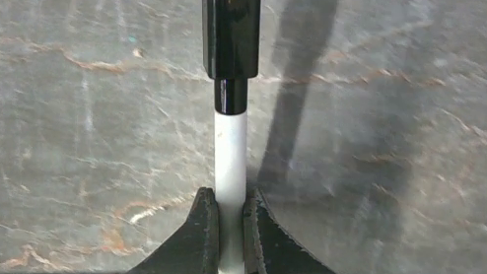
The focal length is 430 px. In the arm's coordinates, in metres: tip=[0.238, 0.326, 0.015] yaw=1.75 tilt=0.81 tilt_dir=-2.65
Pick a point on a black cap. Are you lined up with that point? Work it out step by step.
Black cap: at (233, 30)
Where the gripper would land if lowered vertically: (239, 193)
Error right in the image ≈ 0.013 m
Error up in the image ≈ 0.050 m
Image right, in the arm's axes = (cos(yaw), sin(yaw)) = (cos(1.75), sin(1.75)) = (-0.178, 0.984)
Image up, in the arm's axes = (-sin(yaw), cos(yaw)) = (-0.984, -0.178)
Move = error right × image right + error up × image up = 0.013 × (-0.178, 0.984) + 0.050 × (-0.984, -0.178) = (-0.052, 0.004) m
Goal = tip + move = (0.238, 0.326) + (-0.052, 0.004) = (0.186, 0.330) m
Length of the move = √((-0.052)² + 0.004²) = 0.052 m
Lined up (within 0.02 m)? 0.052 ≥ 0.02, so no
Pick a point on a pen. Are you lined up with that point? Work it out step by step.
Pen: at (231, 141)
Where the gripper would land if lowered vertically: (239, 193)
Error right in the image ≈ 0.009 m
Error up in the image ≈ 0.023 m
Image right, in the arm's axes = (cos(yaw), sin(yaw)) = (cos(1.75), sin(1.75)) = (-0.178, 0.984)
Image up, in the arm's axes = (-sin(yaw), cos(yaw)) = (-0.984, -0.178)
Move = error right × image right + error up × image up = 0.009 × (-0.178, 0.984) + 0.023 × (-0.984, -0.178) = (-0.024, 0.005) m
Goal = tip + move = (0.238, 0.326) + (-0.024, 0.005) = (0.214, 0.331) m
Length of the move = √((-0.024)² + 0.005²) = 0.025 m
Lined up (within 0.02 m)? 0.025 ≥ 0.02, so no
